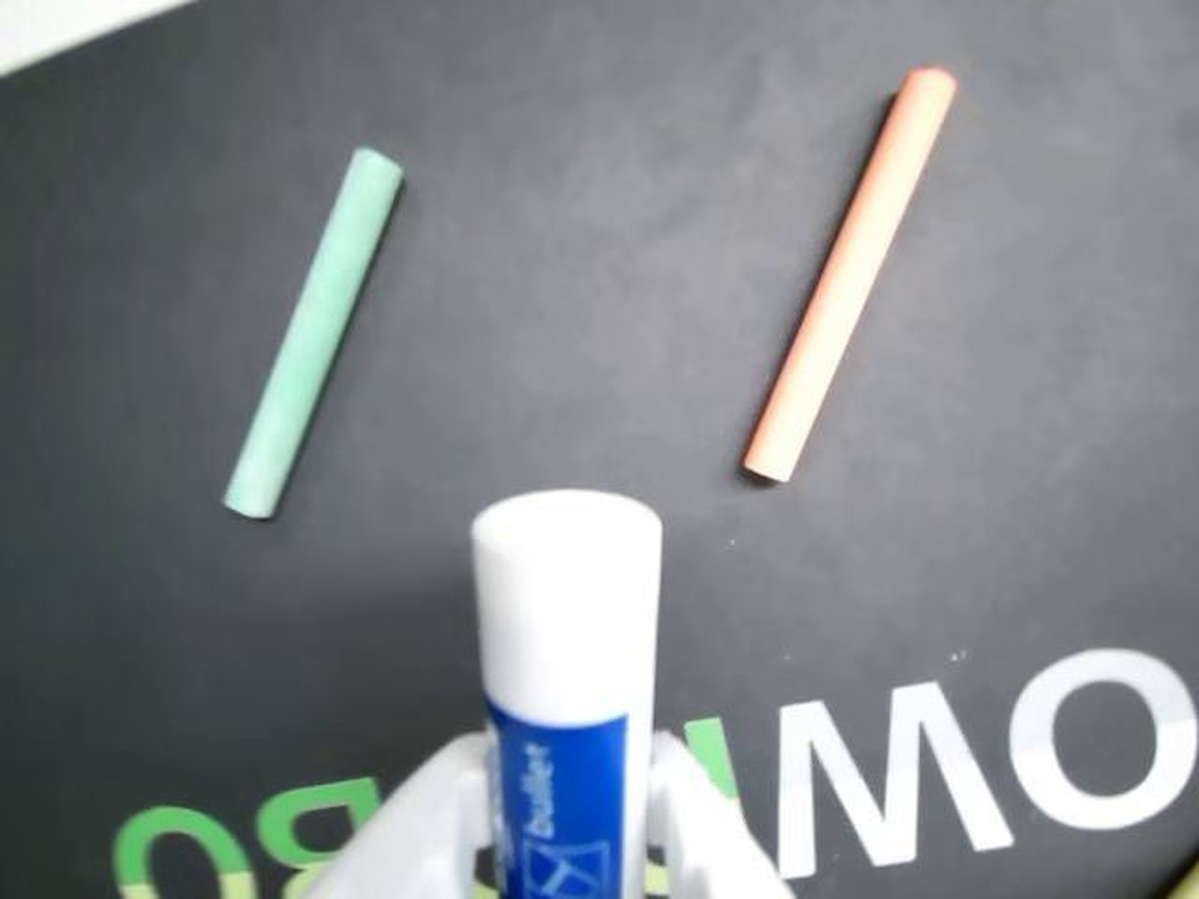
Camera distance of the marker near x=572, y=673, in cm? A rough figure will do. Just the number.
8
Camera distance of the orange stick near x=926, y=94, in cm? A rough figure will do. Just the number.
11
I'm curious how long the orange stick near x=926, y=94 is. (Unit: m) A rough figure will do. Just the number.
0.08
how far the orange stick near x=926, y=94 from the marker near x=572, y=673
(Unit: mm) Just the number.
115
